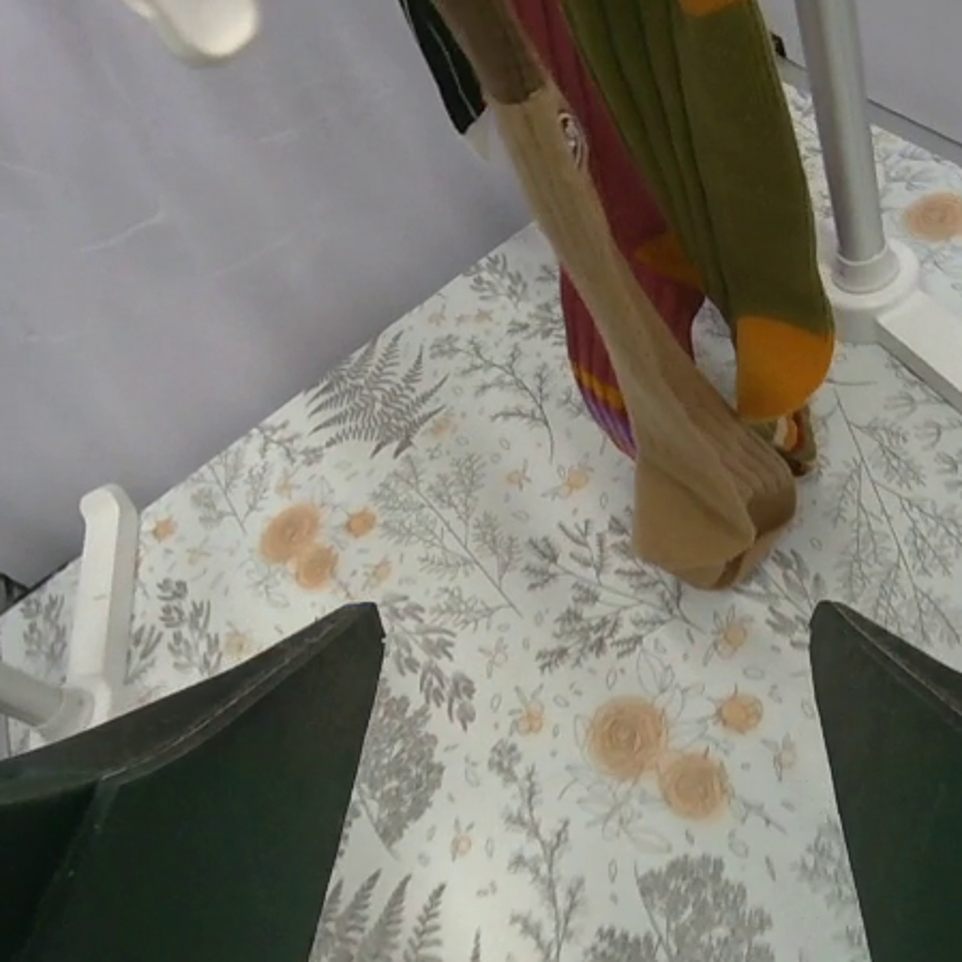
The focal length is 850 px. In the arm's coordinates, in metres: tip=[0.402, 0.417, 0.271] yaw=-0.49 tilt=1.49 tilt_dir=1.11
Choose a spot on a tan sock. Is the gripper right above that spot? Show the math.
Tan sock: pixel (712, 485)
Where the gripper would land: (801, 892)
Error right in the image ≈ 0.007 m (measured in the arm's xy plane; from this camera angle, the point appears left of the landing spot)
Error up in the image ≈ 0.093 m
Image right, in the arm's axes = (cos(yaw), sin(yaw)) = (cos(-0.49), sin(-0.49)) = (0.882, -0.471)
Image up, in the arm's axes = (-sin(yaw), cos(yaw)) = (0.471, 0.882)
Move = error right × image right + error up × image up = 0.007 × (0.882, -0.471) + 0.093 × (0.471, 0.882) = (0.050, 0.079) m
Target = tip + move = (0.402, 0.417) + (0.050, 0.079) = (0.452, 0.496) m
Distance to move = √(0.050² + 0.079²) = 0.093 m
Lined up (within 0.02 m)? 0.093 ≥ 0.02, so no
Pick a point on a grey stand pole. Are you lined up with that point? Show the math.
Grey stand pole: pixel (864, 268)
Where the gripper would land: (801, 892)
Error right in the image ≈ 0.080 m
Error up in the image ≈ 0.292 m
Image right, in the arm's axes = (cos(yaw), sin(yaw)) = (cos(-0.49), sin(-0.49)) = (0.882, -0.471)
Image up, in the arm's axes = (-sin(yaw), cos(yaw)) = (0.471, 0.882)
Move = error right × image right + error up × image up = 0.080 × (0.882, -0.471) + 0.292 × (0.471, 0.882) = (0.208, 0.220) m
Target = tip + move = (0.402, 0.417) + (0.208, 0.220) = (0.610, 0.637) m
Distance to move = √(0.208² + 0.220²) = 0.303 m
Lined up (within 0.02 m)? 0.303 ≥ 0.02, so no
